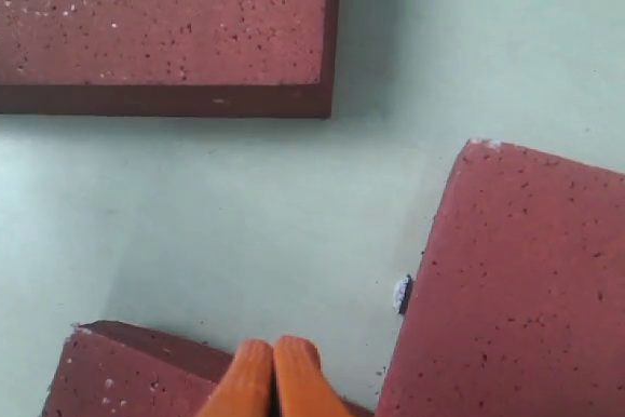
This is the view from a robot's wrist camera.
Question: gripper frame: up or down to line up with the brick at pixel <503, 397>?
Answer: down

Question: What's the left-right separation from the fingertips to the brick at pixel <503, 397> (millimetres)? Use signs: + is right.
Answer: +79

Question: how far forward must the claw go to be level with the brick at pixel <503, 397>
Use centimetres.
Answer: 5.2

